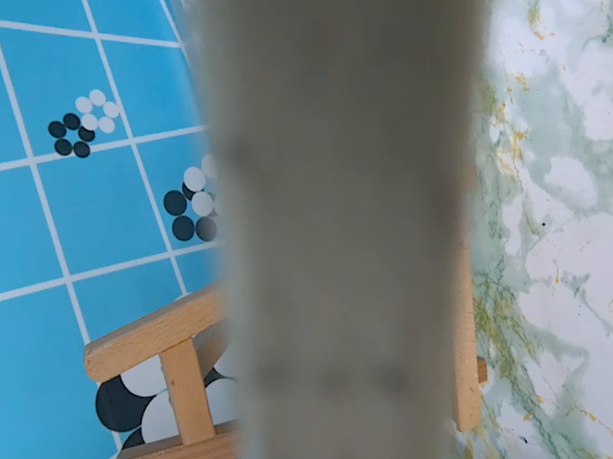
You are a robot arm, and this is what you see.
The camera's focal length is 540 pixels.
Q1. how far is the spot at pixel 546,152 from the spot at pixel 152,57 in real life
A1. 15.5 in

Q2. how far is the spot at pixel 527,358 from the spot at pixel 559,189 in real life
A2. 5.1 in

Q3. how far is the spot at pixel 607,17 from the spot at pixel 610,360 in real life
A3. 8.5 in

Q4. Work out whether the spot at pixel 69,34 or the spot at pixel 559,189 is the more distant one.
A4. the spot at pixel 69,34

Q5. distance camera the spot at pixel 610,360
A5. 13.8 in

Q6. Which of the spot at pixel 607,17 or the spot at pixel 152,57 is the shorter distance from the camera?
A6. the spot at pixel 607,17

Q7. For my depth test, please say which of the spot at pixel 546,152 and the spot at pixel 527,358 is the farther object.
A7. the spot at pixel 527,358

